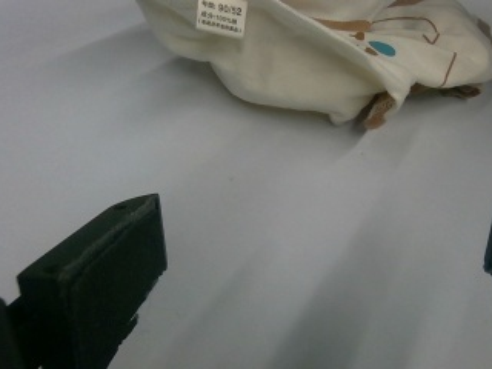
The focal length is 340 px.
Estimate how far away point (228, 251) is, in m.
0.140
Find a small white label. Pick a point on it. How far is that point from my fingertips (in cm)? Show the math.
Where the fingertips would meet: at (323, 206), depth ≈ 11.4 cm
Small white label: at (219, 26), depth ≈ 15.3 cm
Forward = object depth - fingertip depth = 15.3 - 11.4 = 3.9 cm
Right of the fingertips ≈ -4.5 cm
Down from the fingertips ≈ -8.0 cm
Total distance = √(forward² + right² + down²) = √(3.9² + (-4.5)² + (-8.0)²) = 10.0 cm
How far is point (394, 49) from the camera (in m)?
0.180
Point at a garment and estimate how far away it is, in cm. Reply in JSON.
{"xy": [329, 57], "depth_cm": 16.4}
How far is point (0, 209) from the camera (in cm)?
13.0
